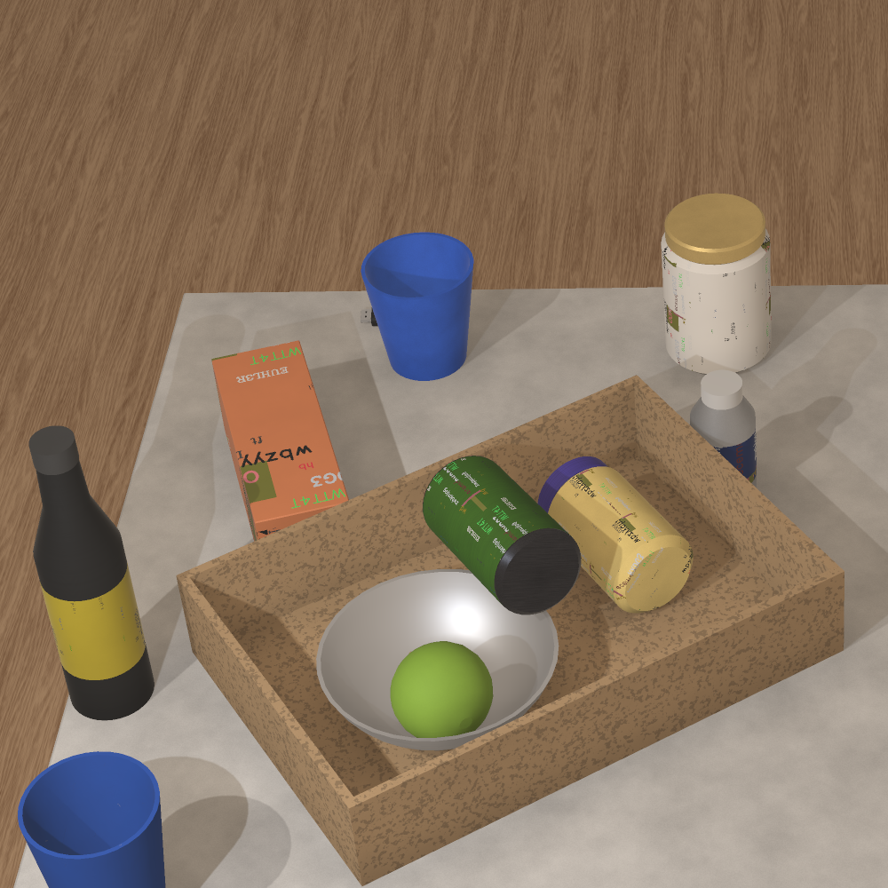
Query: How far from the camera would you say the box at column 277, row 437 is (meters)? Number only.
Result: 1.94
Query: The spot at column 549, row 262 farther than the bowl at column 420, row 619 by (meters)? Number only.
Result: 1.42
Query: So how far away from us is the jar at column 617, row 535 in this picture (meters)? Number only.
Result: 1.84
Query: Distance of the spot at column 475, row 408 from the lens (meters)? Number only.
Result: 2.06
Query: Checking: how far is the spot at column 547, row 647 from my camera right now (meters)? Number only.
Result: 1.80
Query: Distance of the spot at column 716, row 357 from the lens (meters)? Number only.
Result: 2.05
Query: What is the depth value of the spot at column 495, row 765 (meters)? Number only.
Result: 1.70
